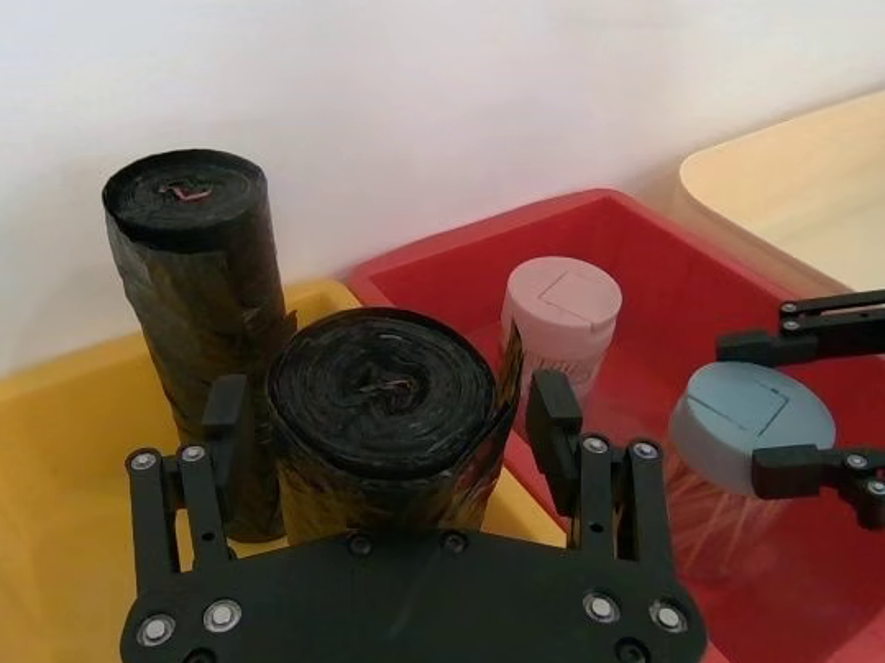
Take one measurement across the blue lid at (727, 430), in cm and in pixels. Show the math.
Physical span ≈ 5.1 cm
Opposite edges: (682, 458), (801, 385)
Apparent span = √((801 - 682)² + (458 - 385)²) = 140 px
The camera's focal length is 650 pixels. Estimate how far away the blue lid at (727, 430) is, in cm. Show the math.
Depth = focal length · physical span / apparent span = 650 · 5.1 / 140 = 23.7 cm
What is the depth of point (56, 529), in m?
0.292
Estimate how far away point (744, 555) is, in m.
0.268
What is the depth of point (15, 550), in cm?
26.9
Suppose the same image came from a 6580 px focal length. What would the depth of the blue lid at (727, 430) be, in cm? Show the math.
Depth = focal length · physical span / apparent span = 6580 · 5.1 / 140 = 239.7 cm
